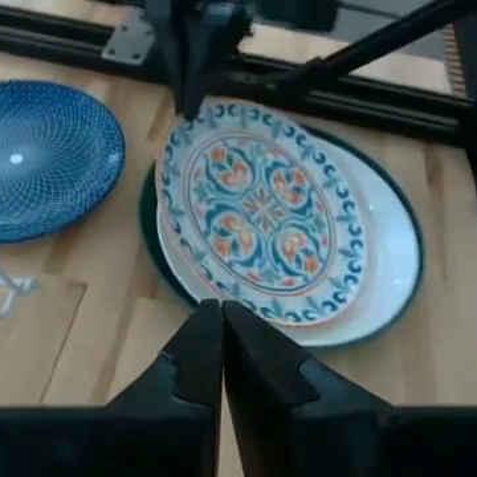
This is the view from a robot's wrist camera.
Looking at this frame, should the TCP go left to align with the white plate at (395, 270)?
No
By how much, and which way, is the floral plate at (263, 212) off to the side of the gripper? Use centimeters.
6.0 to the right
I'd like the distance from the camera to the floral plate at (263, 212). Use centimeters. Leave out the unit.
38.0
how far do I still have to push forward to be even with the white plate at (395, 270)
Use centimeters. Leave out the unit.
23.1
